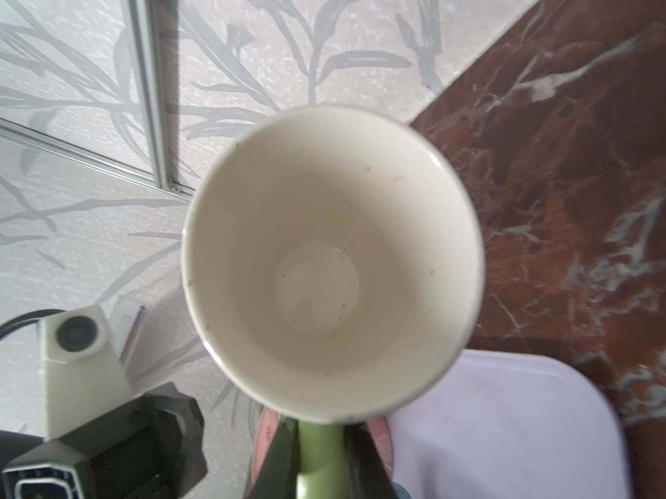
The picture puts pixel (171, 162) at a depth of 26.9 in.
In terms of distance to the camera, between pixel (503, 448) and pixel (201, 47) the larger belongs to pixel (201, 47).
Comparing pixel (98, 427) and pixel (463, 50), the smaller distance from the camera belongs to pixel (98, 427).
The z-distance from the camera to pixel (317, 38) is 15.0 in.
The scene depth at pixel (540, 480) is 6.8 in.
